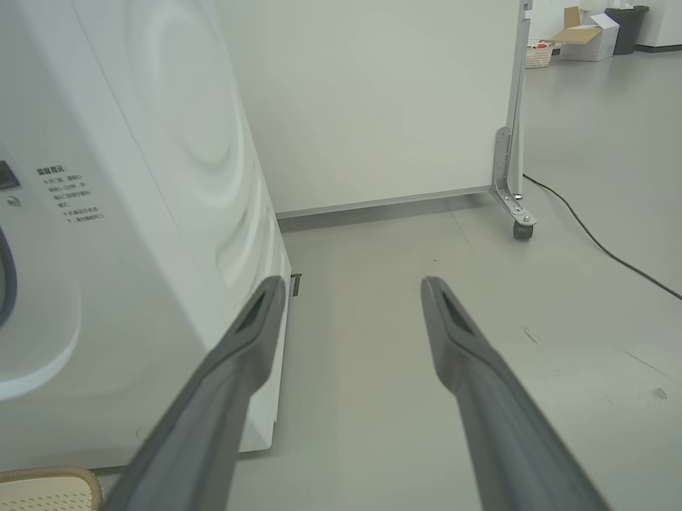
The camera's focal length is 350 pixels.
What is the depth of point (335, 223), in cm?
101.4
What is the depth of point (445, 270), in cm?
77.4
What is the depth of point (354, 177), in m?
0.856
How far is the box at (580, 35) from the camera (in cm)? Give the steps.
Real span ~ 35.6 cm
Edge pixels: (561, 30), (614, 45)
Span in pixels = sqrt((614 - 561)**2 + (45 - 30)**2) = 55 px
Depth = focal length * real span / span in pixels = 350 * 35.6 / 55 = 226.5 cm
